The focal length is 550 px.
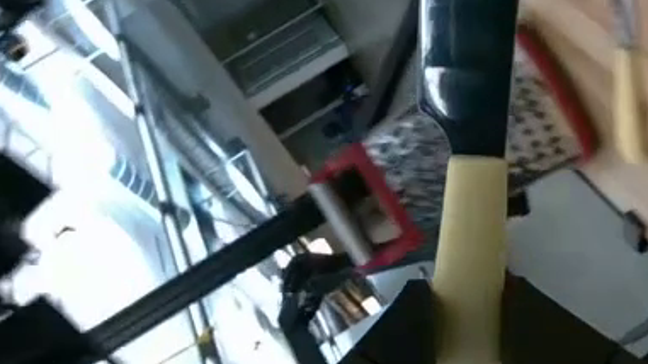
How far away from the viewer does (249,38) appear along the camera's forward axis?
544.5 centimetres

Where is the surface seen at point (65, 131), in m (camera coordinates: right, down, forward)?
(-1.905, -0.368, 4.481)

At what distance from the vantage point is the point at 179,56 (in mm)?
5217

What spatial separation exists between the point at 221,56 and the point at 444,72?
217.64 inches

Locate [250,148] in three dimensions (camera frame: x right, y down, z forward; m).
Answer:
(-0.665, -0.310, 5.438)

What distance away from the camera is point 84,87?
4.684m

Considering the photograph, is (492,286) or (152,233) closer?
(492,286)

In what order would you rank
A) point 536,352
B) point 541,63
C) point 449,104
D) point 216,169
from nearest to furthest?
point 536,352
point 449,104
point 541,63
point 216,169

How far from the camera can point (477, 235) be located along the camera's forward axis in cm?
9.1

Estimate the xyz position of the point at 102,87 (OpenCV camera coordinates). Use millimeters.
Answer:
(-1739, -750, 4768)

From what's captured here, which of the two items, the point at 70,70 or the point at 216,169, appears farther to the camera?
the point at 216,169

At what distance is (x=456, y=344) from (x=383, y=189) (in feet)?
1.374

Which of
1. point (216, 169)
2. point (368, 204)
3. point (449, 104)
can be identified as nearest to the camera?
point (449, 104)

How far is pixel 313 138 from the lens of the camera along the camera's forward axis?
18.749 feet

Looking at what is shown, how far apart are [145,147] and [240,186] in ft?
2.989

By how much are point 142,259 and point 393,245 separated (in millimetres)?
4160

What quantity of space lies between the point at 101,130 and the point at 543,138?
460.1 cm

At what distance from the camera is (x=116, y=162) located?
4632 mm

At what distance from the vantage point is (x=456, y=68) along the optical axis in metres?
0.093

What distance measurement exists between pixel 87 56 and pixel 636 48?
494.0 centimetres

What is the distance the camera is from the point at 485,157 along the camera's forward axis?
92 mm

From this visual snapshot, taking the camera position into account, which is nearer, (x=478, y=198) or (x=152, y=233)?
(x=478, y=198)

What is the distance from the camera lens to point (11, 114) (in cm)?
427.6
